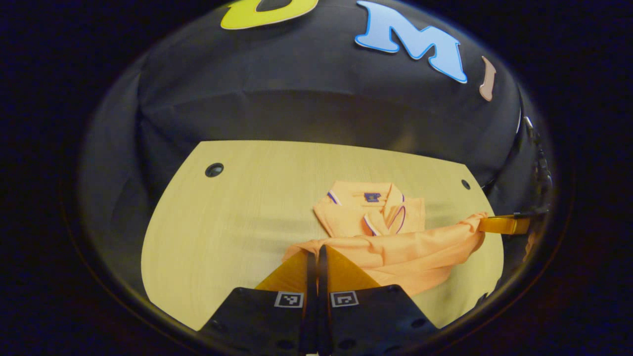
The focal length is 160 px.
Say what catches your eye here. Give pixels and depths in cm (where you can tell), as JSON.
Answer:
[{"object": "shirt", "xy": [390, 252]}, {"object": "worktop", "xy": [237, 217], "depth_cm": 30.4}]

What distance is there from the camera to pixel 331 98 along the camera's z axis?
40.5 cm

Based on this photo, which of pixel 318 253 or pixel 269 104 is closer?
pixel 318 253

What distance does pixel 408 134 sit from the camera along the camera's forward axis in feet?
1.57

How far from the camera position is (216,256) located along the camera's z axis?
8.94 inches

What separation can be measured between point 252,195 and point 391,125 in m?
0.49

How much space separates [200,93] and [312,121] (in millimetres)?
422

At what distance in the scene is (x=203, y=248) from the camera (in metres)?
0.23

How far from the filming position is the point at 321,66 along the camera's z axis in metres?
0.33

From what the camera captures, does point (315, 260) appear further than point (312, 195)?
No

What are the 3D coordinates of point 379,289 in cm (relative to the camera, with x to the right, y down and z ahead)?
(3.5, 6.8, 6.3)

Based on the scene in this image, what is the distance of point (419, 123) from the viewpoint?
44.0 cm

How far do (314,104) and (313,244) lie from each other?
431mm

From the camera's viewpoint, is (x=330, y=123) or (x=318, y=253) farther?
(x=330, y=123)

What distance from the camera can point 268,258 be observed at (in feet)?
0.80

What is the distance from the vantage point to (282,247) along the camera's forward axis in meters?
0.27

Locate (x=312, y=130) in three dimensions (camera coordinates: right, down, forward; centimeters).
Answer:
(-1.2, -18.9, 49.0)

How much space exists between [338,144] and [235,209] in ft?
1.31
